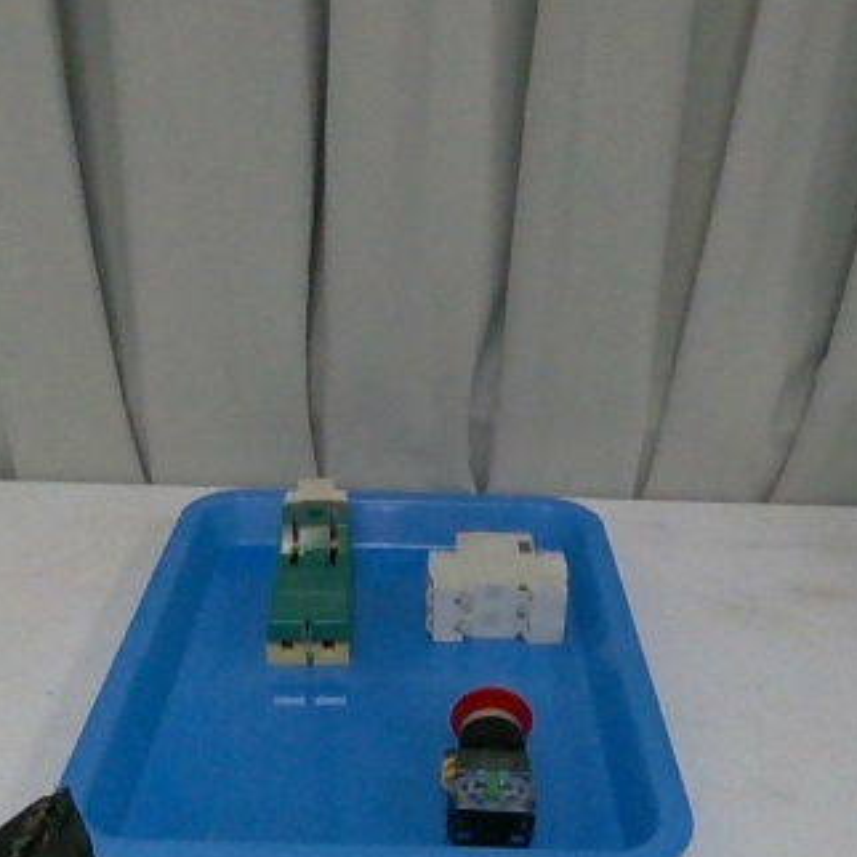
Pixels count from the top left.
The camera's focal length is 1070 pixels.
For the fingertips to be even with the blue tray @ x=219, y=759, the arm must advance 318 mm.
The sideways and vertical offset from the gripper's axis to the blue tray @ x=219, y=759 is 96 mm left and 256 mm down.
